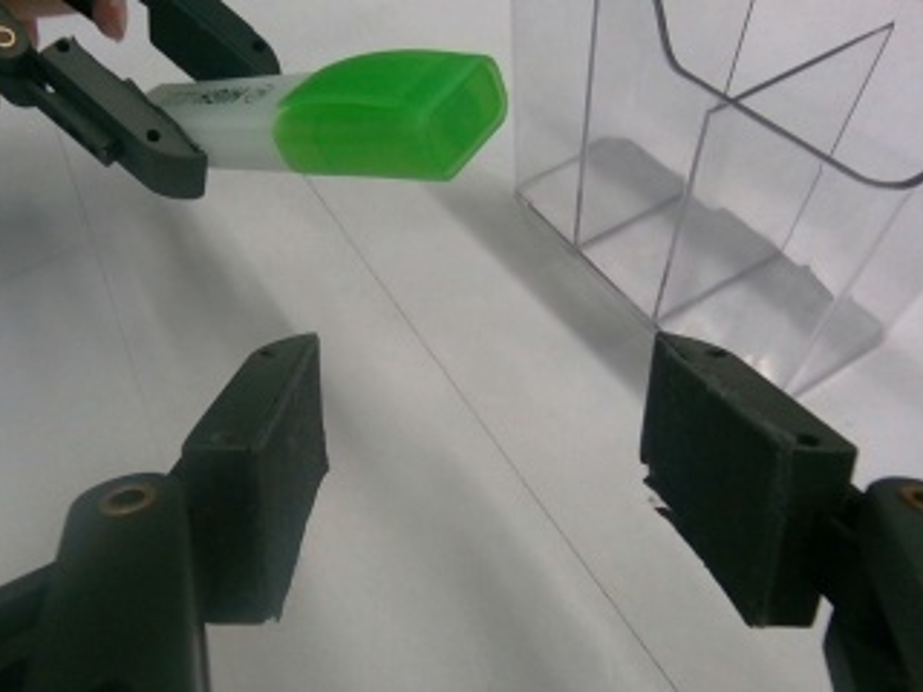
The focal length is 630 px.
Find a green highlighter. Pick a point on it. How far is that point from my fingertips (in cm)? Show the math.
Where the fingertips would meet: pixel (478, 381), depth: about 11.2 cm
Green highlighter: pixel (396, 111), depth: about 10.1 cm
Ahead = object depth - fingertip depth = 10.1 - 11.2 = -1.1 cm
Right of the fingertips: about -1.4 cm
Down from the fingertips: about -4.4 cm
Total distance = sqrt(ahead^2 + right^2 + down^2) = sqrt((-1.1)^2 + (-1.4)^2 + (-4.4)^2) = 4.7 cm
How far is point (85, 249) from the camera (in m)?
0.26
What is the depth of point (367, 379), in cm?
20.6
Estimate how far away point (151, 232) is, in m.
0.27
